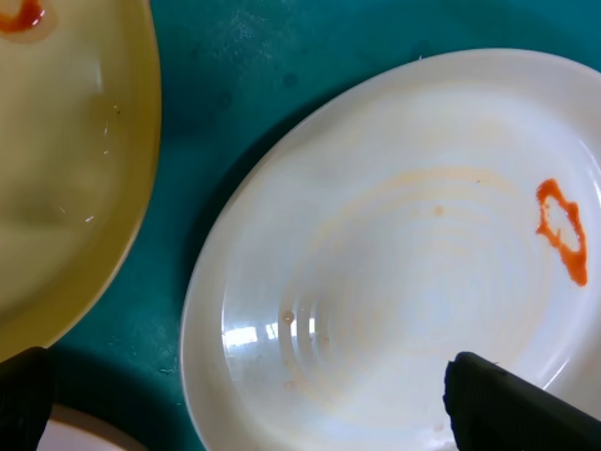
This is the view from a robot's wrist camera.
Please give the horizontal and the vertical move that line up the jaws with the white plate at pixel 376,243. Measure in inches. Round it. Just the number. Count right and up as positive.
(2, 0)
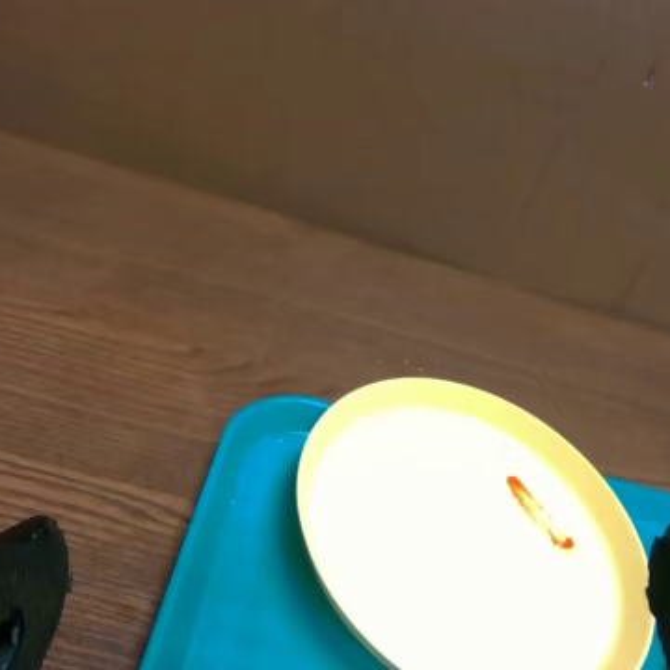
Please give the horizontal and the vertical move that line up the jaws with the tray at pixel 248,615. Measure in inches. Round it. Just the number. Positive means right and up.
(-2, -6)
